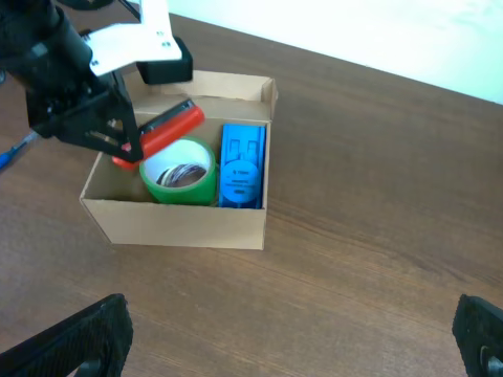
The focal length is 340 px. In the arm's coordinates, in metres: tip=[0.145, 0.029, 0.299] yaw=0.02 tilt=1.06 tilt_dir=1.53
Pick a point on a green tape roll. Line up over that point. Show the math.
Green tape roll: at (176, 167)
Spot straight below the gripper: below the image
Gap right in the image ≈ -0.133 m
Gap up in the image ≈ 0.262 m
Image right, in the arm's axes = (cos(yaw), sin(yaw)) = (cos(0.02), sin(0.02)) = (1.000, 0.020)
Image up, in the arm's axes = (-sin(yaw), cos(yaw)) = (-0.020, 1.000)
Move = gap right × image right + gap up × image up = -0.133 × (1.000, 0.020) + 0.262 × (-0.020, 1.000) = (-0.138, 0.259) m
Goal = tip + move = (0.145, 0.029) + (-0.138, 0.259) = (0.007, 0.288) m
Distance to move = √((-0.138)² + 0.259²) = 0.293 m
Lined up before the move (within 0.02 m)? 0.293 ≥ 0.02, so no
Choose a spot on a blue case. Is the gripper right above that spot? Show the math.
Blue case: at (243, 137)
Spot straight below the gripper: below the image
Gap right in the image ≈ -0.044 m
Gap up in the image ≈ 0.281 m
Image right, in the arm's axes = (cos(yaw), sin(yaw)) = (cos(0.02), sin(0.02)) = (1.000, 0.020)
Image up, in the arm's axes = (-sin(yaw), cos(yaw)) = (-0.020, 1.000)
Move = gap right × image right + gap up × image up = -0.044 × (1.000, 0.020) + 0.281 × (-0.020, 1.000) = (-0.050, 0.280) m
Goal = tip + move = (0.145, 0.029) + (-0.050, 0.280) = (0.095, 0.309) m
Distance to move = √((-0.050)² + 0.280²) = 0.284 m
Lined up (within 0.02 m)? 0.284 ≥ 0.02, so no
